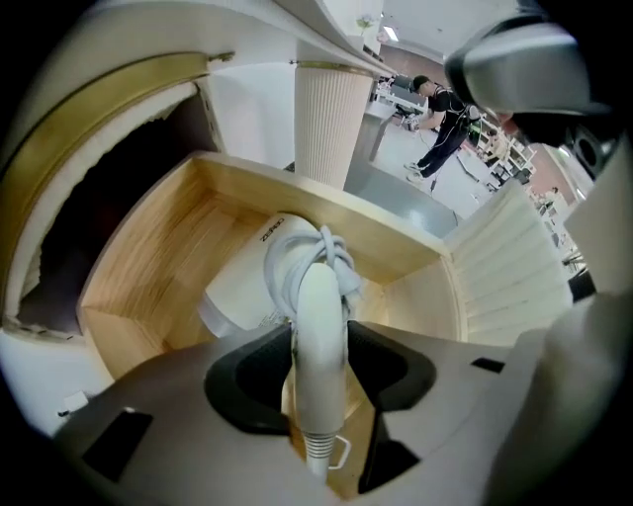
measured depth of the hair dryer seen at (319, 305)	10 cm
the spot at pixel (355, 337) range from camera	8 cm
est. distance the spot at pixel (355, 337) to the hair dryer seen at (319, 305)	3 cm
the spot at pixel (256, 276) → the spot at pixel (255, 333) length	4 cm
nearest pick (the spot at pixel (303, 129), the spot at pixel (260, 297))	the spot at pixel (260, 297)
the spot at pixel (234, 277) z-depth	10 cm
